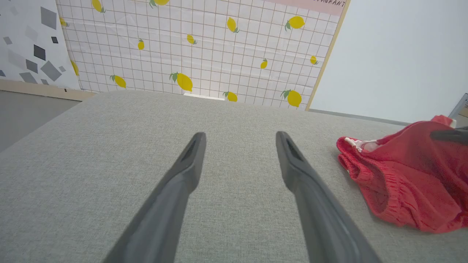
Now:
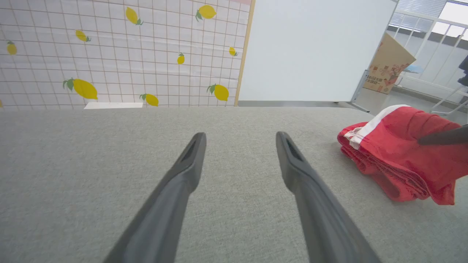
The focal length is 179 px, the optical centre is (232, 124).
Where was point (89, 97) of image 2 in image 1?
[186, 89]
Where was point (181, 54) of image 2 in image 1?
[265, 59]
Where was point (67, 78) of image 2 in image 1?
[173, 72]
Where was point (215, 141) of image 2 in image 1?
[309, 138]
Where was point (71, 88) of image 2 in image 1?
[174, 80]
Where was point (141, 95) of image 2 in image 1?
[224, 92]
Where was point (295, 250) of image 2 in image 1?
[385, 232]
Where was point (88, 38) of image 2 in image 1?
[195, 42]
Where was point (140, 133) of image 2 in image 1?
[249, 121]
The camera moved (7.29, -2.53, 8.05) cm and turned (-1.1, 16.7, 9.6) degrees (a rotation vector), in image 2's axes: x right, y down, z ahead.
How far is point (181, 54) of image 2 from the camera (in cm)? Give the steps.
In image 1: (265, 59)
Lens distortion: small
Corrected for the turn = (265, 59) rotated by (1.1, -16.7, -9.6) degrees = (201, 55)
Parallax in x = 201 - 181 = 20 px
Pixels from centre = 201 - 232 = -31 px
Depth = (focal length · move right - pixels from centre · move ahead) / parallax = (179 · 7.29 - (-31) · 8.05) / 20 = (1304.91 - (-249.55)) / 20 = 1554.46 / 20 = 77.7 cm
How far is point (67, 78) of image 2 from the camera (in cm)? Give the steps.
In image 1: (173, 72)
Lens distortion: too large to triangulate
Estimated depth ≈ 69.3 cm
